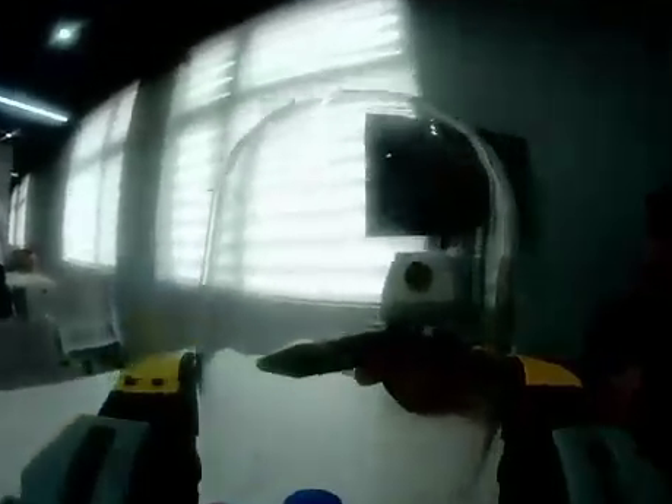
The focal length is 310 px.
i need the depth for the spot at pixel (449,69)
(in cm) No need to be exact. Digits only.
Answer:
121
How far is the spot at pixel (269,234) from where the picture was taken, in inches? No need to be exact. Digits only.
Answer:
62
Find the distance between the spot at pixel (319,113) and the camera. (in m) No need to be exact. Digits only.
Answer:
1.49
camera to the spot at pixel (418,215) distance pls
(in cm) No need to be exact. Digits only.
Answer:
89
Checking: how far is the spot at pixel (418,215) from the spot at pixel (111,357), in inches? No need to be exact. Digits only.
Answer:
79
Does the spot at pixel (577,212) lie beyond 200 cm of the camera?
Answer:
No
